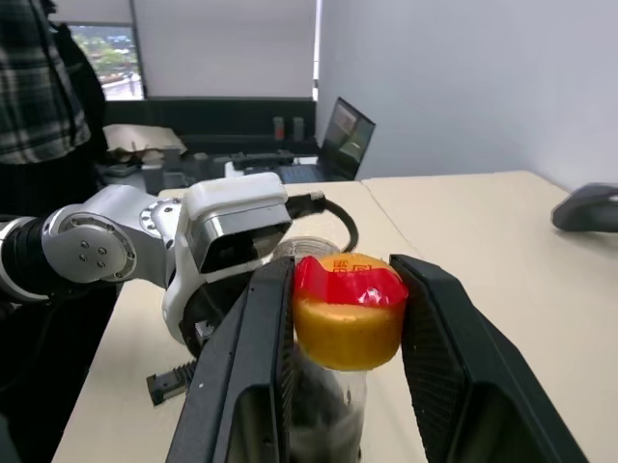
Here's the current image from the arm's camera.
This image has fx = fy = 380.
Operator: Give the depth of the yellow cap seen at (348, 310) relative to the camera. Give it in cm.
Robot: 8.0 cm, roughly.
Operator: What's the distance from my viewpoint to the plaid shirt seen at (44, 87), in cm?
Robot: Roughly 64.4 cm from the viewpoint.
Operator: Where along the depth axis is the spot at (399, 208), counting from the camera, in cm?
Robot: Depth: 63.3 cm.
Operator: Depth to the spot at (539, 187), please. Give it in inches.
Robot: I'd say 28.2 in.
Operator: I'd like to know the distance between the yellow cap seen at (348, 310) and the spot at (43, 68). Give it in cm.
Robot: Looks like 77.7 cm.
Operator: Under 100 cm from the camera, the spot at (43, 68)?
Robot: yes
